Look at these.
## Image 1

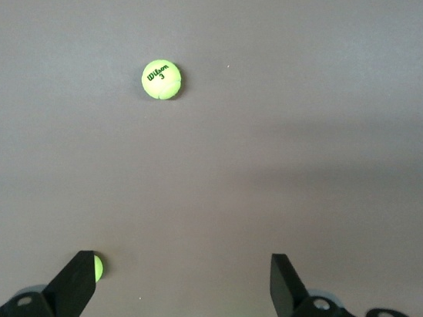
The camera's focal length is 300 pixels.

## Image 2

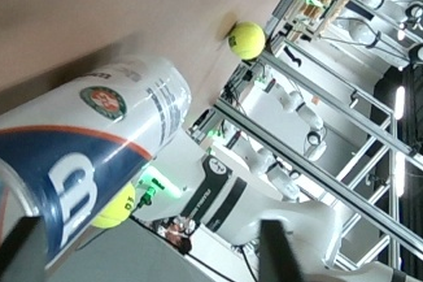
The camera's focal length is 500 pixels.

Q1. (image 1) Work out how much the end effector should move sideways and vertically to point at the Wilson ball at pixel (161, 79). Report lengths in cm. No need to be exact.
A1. 6 cm to the left, 16 cm up

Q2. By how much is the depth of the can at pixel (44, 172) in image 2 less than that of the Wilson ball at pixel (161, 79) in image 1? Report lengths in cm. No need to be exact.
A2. 30 cm

